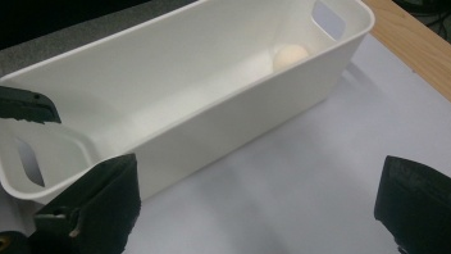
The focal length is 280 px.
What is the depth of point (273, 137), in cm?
27.4
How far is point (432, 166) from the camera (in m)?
0.261
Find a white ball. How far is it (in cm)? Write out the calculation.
Position in the image: (292, 54)
Edges: (273, 62), (304, 47)
Size in the image = √((304 - 273)² + (62 - 47)²) = 34 px
Physical size ≈ 3.6 cm
Depth = focal length · physical size / size in the image = 280 · 3.6 / 34 = 29.6 cm
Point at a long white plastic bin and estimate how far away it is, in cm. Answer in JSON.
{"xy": [172, 91], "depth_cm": 28.4}
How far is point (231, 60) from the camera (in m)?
0.299
